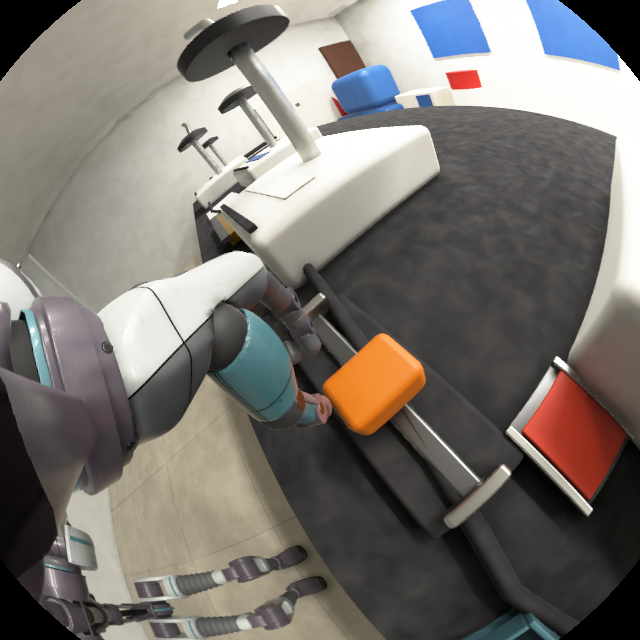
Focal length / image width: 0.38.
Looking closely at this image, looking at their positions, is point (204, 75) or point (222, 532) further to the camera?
point (222, 532)

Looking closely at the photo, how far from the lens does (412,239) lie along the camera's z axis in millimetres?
432

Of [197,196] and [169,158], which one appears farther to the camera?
[169,158]

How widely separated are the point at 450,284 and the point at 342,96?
5.134m

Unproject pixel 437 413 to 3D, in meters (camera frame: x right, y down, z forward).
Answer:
(0.128, 0.102, 0.227)

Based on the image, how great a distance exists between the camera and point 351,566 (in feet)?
0.588

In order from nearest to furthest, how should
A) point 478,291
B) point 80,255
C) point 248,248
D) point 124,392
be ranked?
1. point 124,392
2. point 478,291
3. point 248,248
4. point 80,255

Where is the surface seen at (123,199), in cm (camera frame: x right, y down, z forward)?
(-362.3, -222.2, 298.9)

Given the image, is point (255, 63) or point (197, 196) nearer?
point (255, 63)

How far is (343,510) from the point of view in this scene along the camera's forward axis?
232 mm

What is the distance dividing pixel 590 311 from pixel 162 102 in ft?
17.835

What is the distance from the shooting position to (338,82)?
293.5cm

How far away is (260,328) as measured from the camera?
10.2 centimetres

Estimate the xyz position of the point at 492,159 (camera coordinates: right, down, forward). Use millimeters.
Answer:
(499, -464, 458)

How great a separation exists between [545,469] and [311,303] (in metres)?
0.377

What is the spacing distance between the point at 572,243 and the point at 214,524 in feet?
6.701

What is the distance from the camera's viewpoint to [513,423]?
0.182 meters

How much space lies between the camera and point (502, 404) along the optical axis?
0.703 feet

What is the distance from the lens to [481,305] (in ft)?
0.964

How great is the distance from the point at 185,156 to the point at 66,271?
3368 millimetres

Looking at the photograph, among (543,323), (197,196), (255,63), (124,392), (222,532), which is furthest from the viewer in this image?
(197,196)

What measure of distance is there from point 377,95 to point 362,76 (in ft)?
1.456

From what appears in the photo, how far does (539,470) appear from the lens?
0.482 ft
